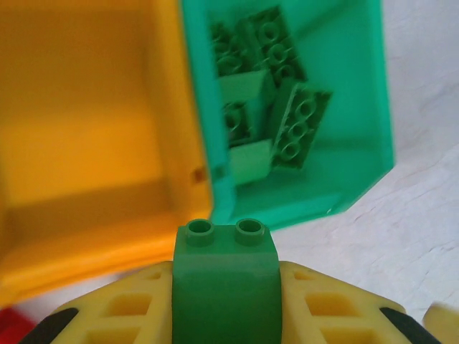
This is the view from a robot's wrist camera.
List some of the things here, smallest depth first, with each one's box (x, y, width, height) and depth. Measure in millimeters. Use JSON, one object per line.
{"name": "green plastic bin", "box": [182, 0, 212, 229], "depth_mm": 187}
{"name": "orange plastic bin", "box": [0, 0, 212, 307], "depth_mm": 189}

